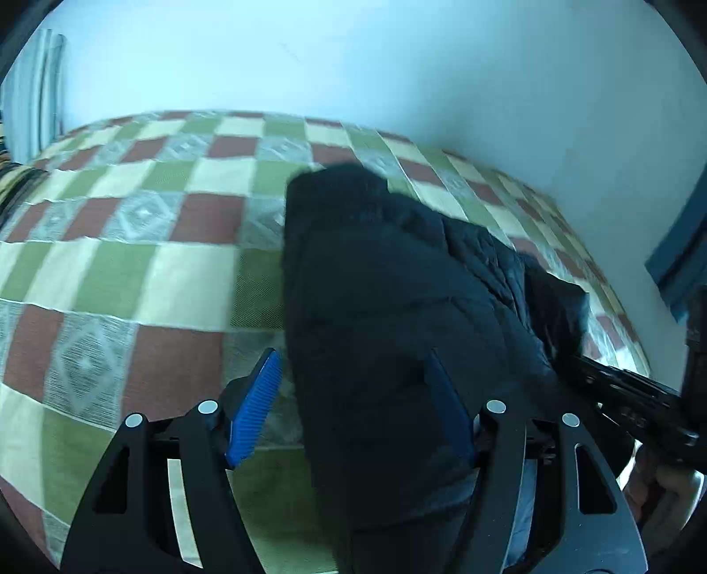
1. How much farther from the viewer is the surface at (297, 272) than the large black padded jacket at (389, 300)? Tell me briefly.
About 3.8 centimetres.
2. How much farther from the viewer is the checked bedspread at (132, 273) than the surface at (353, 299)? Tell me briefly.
About 6.0 centimetres.
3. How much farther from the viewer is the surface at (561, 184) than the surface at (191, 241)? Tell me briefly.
About 55.3 centimetres.
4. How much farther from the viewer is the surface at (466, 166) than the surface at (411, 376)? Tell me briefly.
About 56.2 centimetres.
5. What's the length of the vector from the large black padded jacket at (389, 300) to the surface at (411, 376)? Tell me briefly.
Somewhere around 5.0 centimetres.
